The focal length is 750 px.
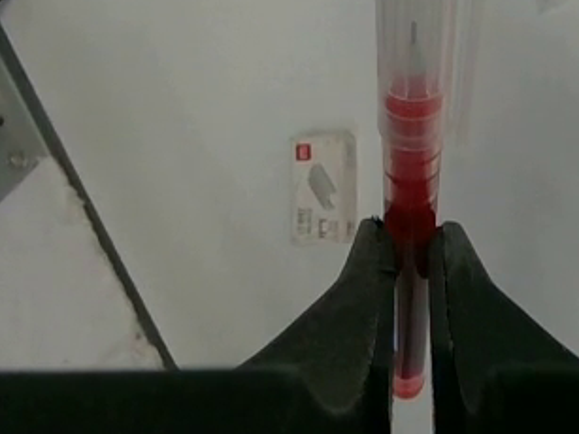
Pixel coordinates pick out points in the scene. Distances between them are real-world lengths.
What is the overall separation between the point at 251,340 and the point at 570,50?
22.5 cm

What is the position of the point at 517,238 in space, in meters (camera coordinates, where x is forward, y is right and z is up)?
(0.338, 0.106, -0.011)

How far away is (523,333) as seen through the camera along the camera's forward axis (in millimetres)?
89

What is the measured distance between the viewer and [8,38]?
0.51m

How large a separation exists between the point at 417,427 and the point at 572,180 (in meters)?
0.14

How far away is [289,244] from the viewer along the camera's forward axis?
40.3 cm

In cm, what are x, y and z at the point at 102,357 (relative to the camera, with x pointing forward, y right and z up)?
(46.5, -10.5, -7.9)

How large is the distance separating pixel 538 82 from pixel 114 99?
10.13 inches

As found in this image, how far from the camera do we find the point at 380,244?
131 mm

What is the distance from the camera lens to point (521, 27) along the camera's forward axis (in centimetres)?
33.3

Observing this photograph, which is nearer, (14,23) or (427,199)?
(427,199)

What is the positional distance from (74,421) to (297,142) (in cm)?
35.0

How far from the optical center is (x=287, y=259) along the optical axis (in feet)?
1.33

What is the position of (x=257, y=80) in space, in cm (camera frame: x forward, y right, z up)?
(41.2, -1.7, 7.5)

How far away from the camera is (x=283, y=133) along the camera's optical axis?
40.4cm

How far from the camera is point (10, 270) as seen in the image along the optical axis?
19.81 inches

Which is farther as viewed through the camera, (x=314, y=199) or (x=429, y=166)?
(x=314, y=199)

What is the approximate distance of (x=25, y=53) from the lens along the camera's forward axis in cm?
50.4

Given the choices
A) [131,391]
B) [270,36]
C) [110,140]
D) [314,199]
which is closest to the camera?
[131,391]

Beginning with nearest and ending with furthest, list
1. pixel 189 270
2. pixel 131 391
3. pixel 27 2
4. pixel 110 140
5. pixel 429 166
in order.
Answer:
1. pixel 131 391
2. pixel 429 166
3. pixel 189 270
4. pixel 110 140
5. pixel 27 2

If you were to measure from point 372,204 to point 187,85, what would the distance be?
135 mm

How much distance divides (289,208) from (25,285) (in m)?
0.19
